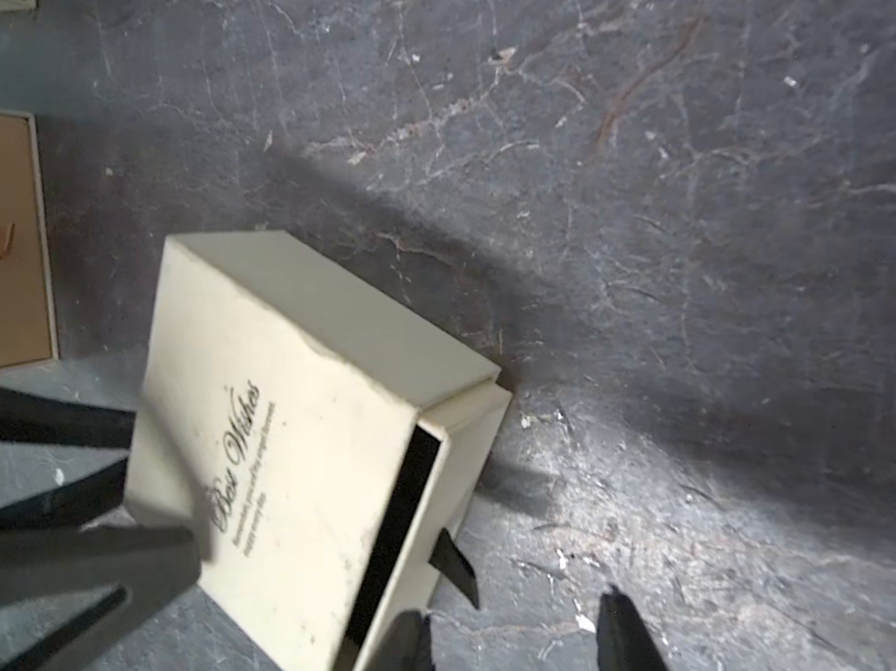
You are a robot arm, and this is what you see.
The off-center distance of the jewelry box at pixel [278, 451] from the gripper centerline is 2 inches to the left.
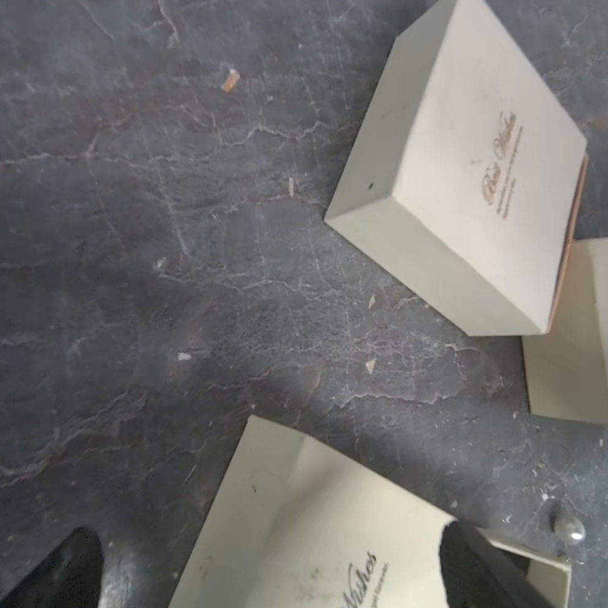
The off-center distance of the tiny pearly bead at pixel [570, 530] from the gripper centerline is 6 inches to the right.
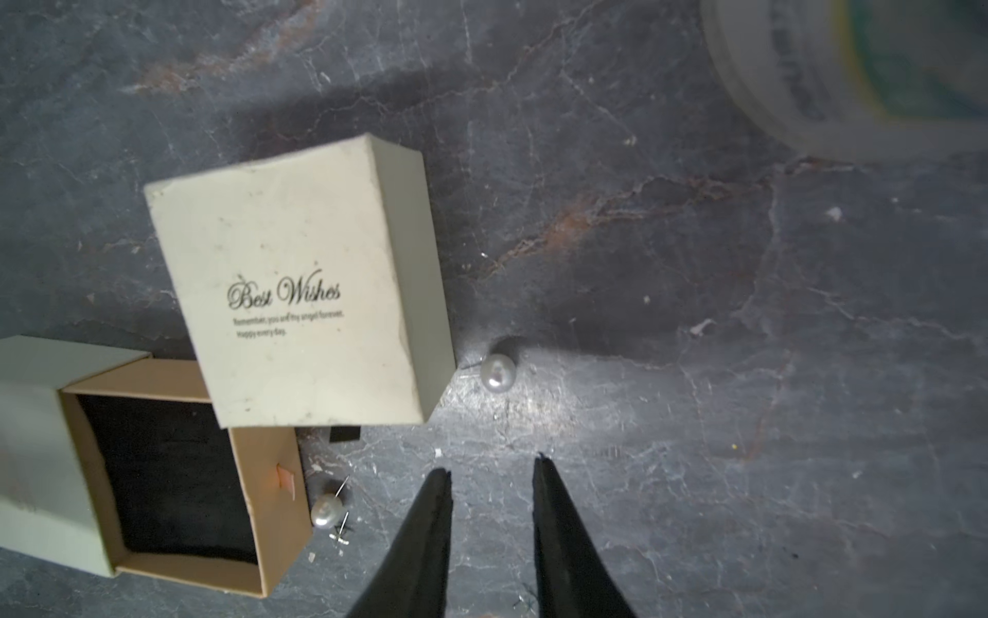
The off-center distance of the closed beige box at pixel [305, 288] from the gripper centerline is 2 inches to the left.
